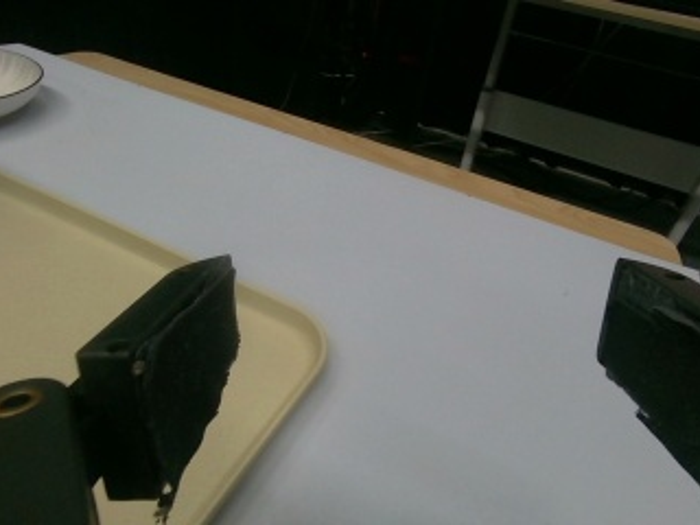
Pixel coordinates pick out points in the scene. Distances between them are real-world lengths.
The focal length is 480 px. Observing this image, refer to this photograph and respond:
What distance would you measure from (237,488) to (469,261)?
0.225 meters

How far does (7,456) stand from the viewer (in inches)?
2.11

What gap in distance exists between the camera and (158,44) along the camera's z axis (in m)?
1.287

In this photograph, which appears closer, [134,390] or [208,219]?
[134,390]

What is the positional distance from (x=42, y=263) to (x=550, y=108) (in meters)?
1.638

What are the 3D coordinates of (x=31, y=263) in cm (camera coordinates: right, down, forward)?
(-18.6, 0.1, 28.5)

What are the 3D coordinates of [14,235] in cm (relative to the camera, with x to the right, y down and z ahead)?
(-21.0, -1.7, 30.5)

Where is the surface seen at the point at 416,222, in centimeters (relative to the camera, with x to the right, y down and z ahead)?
(5.5, -3.3, 38.5)

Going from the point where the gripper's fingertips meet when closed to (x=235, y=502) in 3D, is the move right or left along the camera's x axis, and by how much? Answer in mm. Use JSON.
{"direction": "left", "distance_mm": 60}

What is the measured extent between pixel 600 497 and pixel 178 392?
21.6cm

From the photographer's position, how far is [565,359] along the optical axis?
28.0 centimetres

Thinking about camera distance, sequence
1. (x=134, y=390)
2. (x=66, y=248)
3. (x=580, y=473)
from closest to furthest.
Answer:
(x=134, y=390), (x=580, y=473), (x=66, y=248)

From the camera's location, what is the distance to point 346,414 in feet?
0.764

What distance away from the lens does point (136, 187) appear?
37.7 centimetres

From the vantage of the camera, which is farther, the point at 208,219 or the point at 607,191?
the point at 607,191

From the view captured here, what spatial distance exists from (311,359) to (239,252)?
0.357 ft

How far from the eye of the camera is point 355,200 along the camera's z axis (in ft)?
1.323

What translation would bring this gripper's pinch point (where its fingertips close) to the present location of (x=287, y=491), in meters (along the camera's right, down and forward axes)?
(-0.040, 0.089, 0.087)

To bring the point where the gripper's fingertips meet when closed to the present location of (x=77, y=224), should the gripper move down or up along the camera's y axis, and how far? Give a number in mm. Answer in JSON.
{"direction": "up", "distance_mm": 31}

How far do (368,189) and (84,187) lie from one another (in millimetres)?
224

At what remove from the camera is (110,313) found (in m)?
0.260

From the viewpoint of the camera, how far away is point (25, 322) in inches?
9.84

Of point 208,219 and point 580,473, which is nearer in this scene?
point 580,473

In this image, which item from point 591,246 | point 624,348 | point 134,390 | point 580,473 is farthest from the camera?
point 591,246

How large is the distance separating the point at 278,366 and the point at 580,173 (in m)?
2.100

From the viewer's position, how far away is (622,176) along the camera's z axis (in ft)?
6.324

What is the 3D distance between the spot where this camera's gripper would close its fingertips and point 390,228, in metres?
0.263
